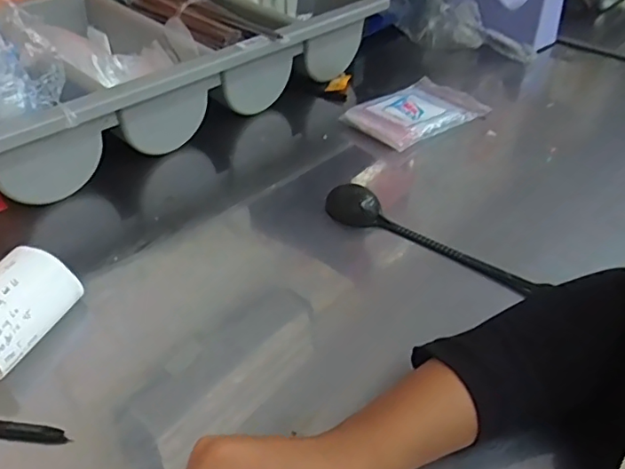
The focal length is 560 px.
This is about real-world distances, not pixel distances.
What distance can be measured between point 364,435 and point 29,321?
227 mm

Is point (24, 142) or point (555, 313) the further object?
point (24, 142)

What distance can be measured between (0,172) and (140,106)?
0.433 ft

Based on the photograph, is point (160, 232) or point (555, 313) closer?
point (555, 313)

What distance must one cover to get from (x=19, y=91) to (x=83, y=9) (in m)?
0.307

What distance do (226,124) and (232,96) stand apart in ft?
0.145

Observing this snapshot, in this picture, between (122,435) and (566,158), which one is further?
(566,158)

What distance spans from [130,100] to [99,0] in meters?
0.243

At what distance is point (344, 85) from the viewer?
26.29 inches

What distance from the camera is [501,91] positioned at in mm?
801

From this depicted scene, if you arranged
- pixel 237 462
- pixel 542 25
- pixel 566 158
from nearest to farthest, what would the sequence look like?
pixel 237 462
pixel 566 158
pixel 542 25

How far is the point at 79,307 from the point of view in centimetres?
40.9

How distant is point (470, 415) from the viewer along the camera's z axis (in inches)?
11.46

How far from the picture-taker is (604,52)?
0.774m

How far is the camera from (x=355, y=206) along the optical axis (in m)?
0.480

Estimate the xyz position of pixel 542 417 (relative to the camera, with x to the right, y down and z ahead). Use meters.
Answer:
(0.130, 0.104, 0.323)

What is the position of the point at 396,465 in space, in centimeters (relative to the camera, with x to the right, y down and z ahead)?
(4.1, 11.3, 27.7)

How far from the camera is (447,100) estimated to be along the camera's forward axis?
2.106ft

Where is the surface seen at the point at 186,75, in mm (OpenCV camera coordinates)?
(-120, -151, 527)

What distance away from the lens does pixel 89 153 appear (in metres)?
0.493

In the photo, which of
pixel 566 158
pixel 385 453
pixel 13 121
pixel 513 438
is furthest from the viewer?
pixel 566 158

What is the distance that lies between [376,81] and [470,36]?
137 millimetres

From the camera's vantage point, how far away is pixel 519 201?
2.548ft
